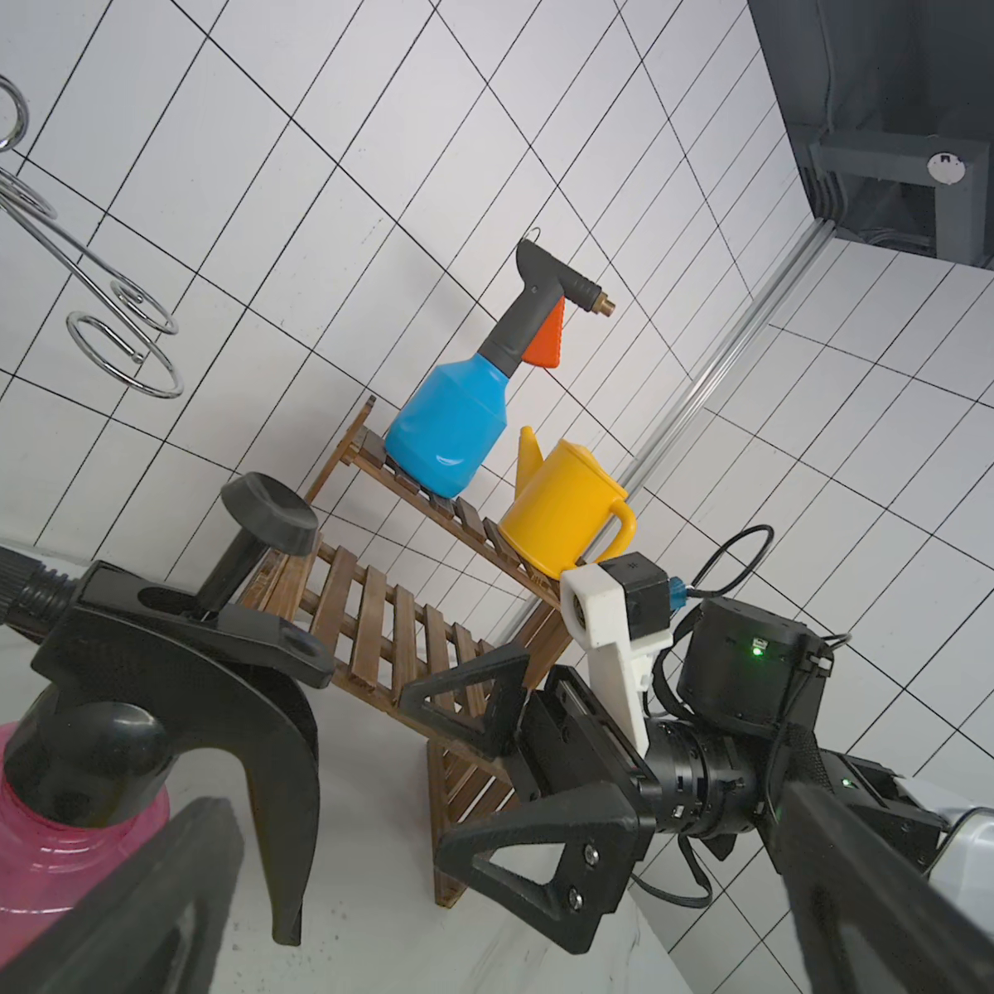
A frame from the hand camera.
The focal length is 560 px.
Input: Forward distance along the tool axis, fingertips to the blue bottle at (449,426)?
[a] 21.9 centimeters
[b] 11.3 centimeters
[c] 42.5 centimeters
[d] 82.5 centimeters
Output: c
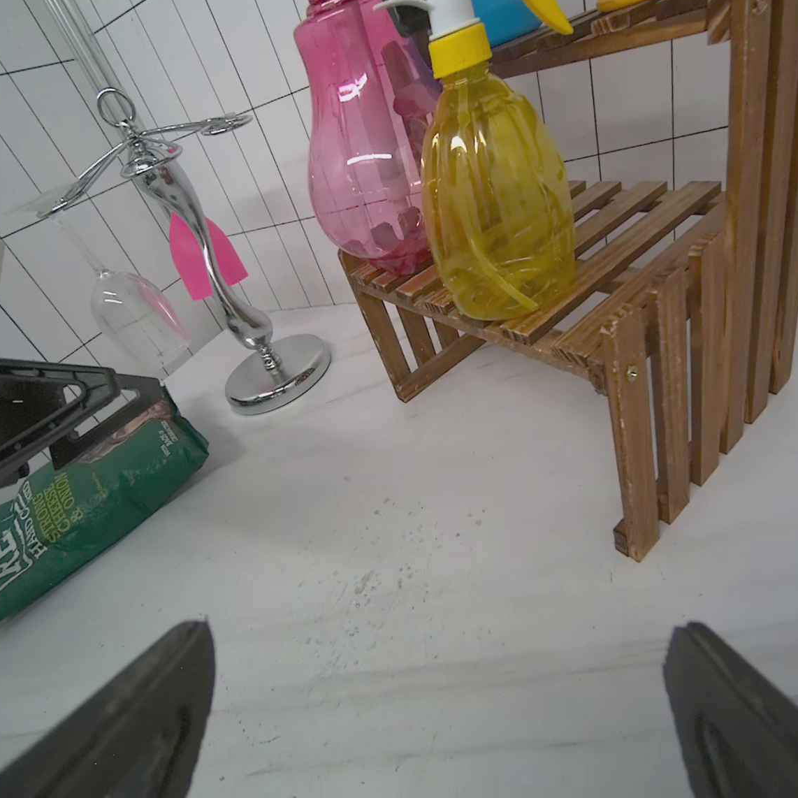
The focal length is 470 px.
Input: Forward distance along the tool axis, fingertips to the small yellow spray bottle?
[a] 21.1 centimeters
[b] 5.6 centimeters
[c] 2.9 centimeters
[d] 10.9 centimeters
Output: a
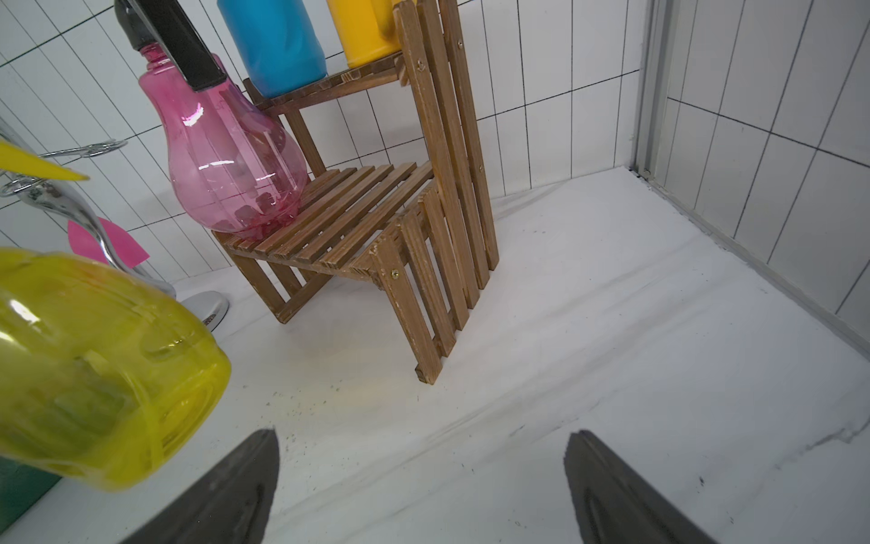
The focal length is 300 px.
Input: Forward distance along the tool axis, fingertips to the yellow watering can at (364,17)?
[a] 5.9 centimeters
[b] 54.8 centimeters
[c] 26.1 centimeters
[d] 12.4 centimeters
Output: c
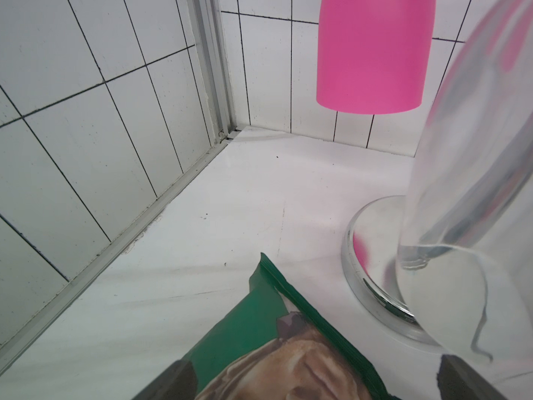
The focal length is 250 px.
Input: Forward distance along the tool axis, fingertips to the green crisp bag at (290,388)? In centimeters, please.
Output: 1.1 centimeters
